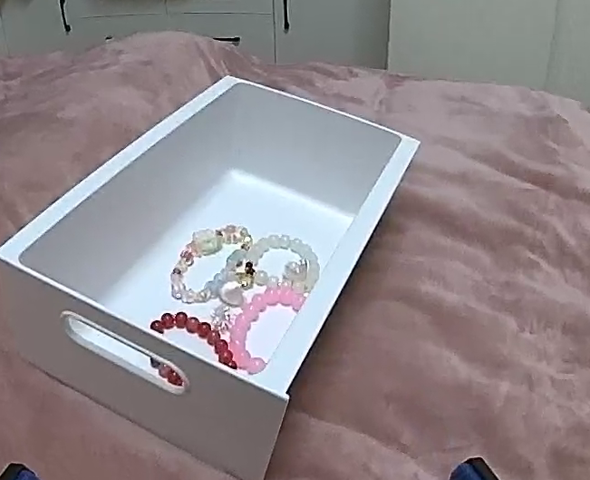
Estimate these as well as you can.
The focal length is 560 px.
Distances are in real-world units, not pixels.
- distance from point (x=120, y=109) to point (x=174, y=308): 12 inches
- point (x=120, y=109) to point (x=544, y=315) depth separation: 7 inches
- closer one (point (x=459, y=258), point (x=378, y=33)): Point (x=459, y=258)
